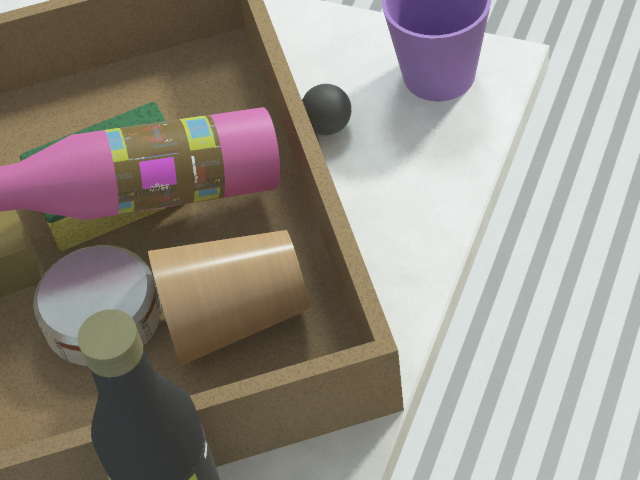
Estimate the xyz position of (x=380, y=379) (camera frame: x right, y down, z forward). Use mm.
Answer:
(39, 89, 860)

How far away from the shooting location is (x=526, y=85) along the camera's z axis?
3.484 feet

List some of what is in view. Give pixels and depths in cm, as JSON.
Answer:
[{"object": "ball", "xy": [327, 108], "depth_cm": 102.0}, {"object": "can", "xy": [94, 291], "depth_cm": 93.5}]

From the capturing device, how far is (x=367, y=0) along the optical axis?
248.0 cm

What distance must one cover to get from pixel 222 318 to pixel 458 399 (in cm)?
112.3

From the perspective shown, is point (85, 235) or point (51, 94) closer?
point (85, 235)

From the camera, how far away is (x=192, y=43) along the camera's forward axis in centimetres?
112.2

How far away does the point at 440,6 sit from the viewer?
1.062m

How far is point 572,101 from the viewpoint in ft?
7.495

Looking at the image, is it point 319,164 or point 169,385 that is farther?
point 319,164

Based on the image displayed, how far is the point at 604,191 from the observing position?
7.099 feet

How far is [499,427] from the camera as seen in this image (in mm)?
1929

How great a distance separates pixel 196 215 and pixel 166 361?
0.420ft

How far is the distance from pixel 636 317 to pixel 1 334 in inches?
49.82

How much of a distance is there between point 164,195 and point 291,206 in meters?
0.113

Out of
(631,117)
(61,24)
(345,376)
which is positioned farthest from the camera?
(631,117)

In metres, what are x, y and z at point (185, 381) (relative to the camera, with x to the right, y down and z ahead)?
(-0.092, 0.097, 0.925)

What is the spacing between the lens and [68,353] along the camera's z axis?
3.043 ft
